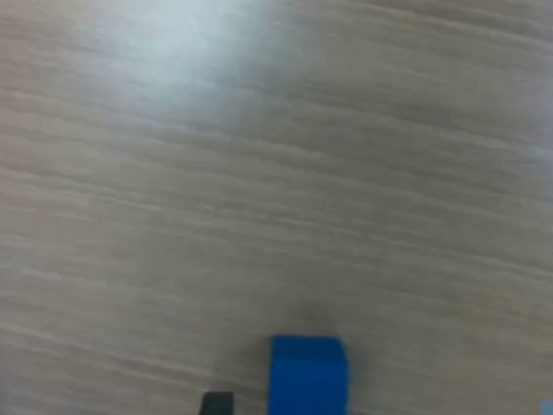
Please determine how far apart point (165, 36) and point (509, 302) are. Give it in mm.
approx 154 millimeters
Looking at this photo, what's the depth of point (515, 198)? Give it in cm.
20.9 centimeters, roughly.
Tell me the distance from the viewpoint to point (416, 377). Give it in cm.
It's about 21.3 centimeters away.
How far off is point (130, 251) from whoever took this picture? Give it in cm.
Approximately 21.2 centimeters.
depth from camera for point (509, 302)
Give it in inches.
Estimated at 8.3 inches.
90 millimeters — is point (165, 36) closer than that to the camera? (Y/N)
N
